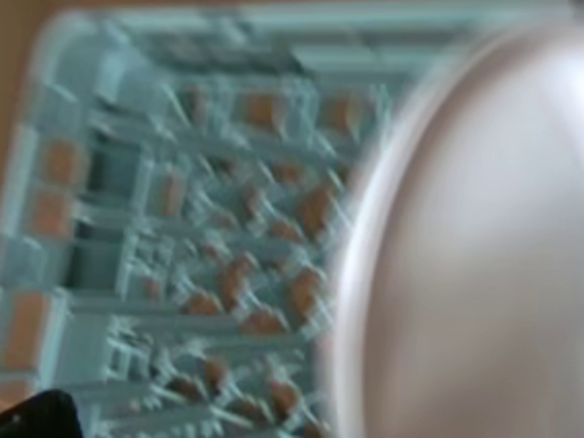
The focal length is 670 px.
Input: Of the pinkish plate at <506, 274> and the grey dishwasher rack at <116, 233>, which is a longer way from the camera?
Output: the grey dishwasher rack
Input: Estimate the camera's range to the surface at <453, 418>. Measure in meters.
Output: 0.21 m
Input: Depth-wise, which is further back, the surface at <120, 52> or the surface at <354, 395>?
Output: the surface at <120, 52>
